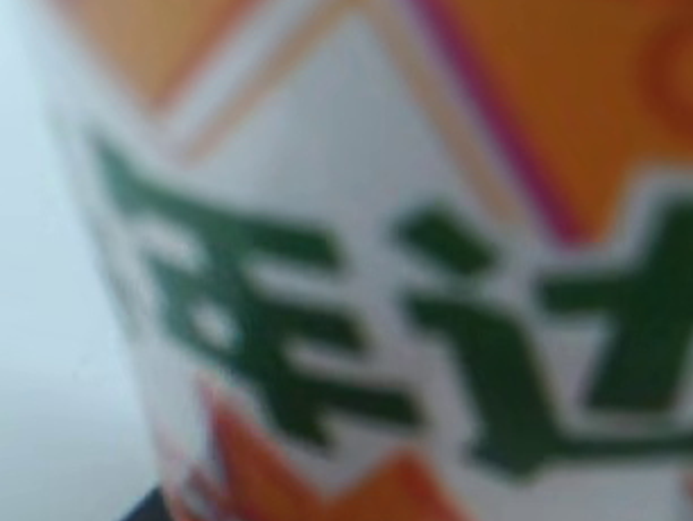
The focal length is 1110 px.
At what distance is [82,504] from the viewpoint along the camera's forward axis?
0.187m

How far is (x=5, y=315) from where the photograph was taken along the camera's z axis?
209 mm

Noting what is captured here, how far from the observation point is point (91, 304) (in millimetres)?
208

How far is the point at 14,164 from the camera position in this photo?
0.227 meters

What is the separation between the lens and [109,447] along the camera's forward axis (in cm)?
19.2
